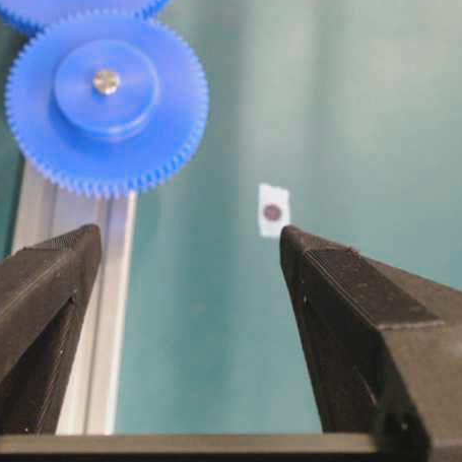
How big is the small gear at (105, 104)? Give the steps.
Real span ≈ 10.0 cm
Edges: (7, 85), (205, 125)
Span in pixels = √((205 - 7)² + (125 - 85)²) = 202 px
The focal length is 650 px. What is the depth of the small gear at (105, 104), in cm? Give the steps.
Depth = focal length × real span / span in pixels = 650 × 10.0 / 202 = 32.2 cm
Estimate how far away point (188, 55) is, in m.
0.329
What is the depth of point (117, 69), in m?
0.315
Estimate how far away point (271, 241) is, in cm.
37.1
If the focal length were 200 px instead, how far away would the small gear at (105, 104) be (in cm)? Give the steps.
Depth = focal length × real span / span in pixels = 200 × 10.0 / 202 = 9.9 cm
